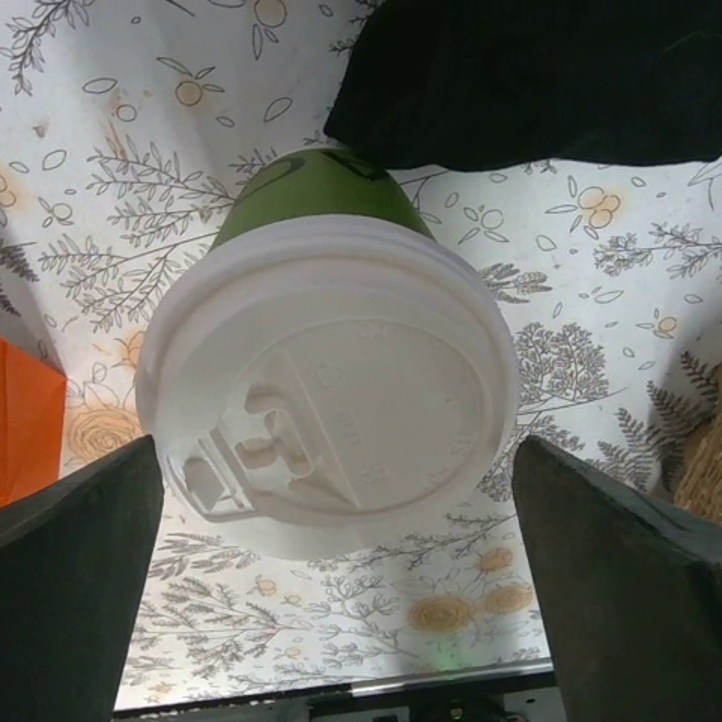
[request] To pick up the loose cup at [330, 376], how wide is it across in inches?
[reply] 3.3 in
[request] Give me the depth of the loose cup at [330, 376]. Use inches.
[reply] 5.4 in
